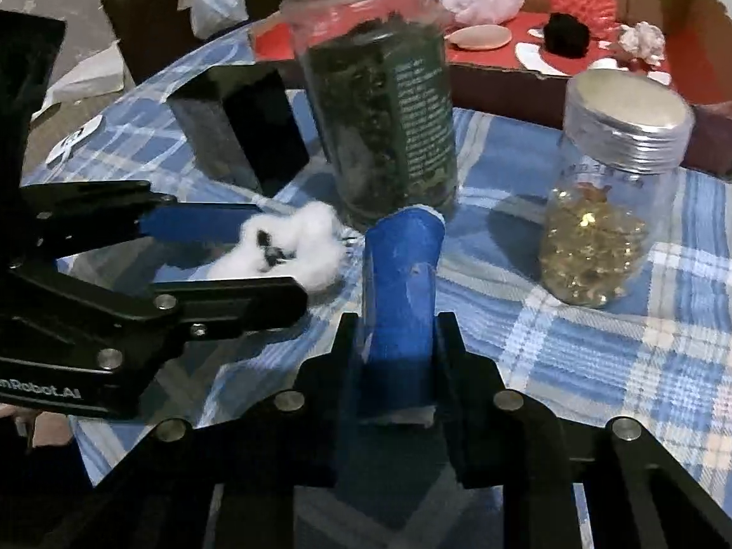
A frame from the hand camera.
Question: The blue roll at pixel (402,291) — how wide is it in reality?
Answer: about 2.3 cm

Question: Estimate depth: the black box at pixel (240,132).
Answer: about 18.5 cm

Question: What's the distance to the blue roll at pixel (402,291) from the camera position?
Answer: about 12.1 cm

